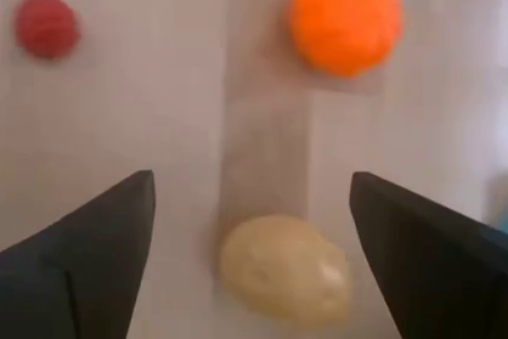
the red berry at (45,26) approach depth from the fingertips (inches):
1.8
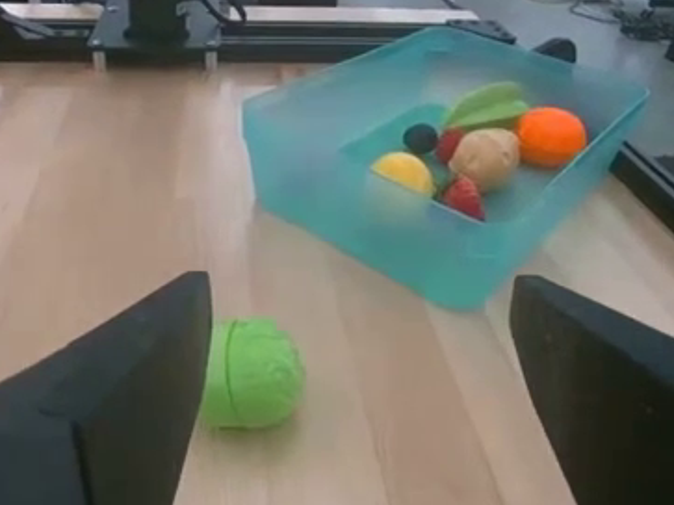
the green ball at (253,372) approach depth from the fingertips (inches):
4.6
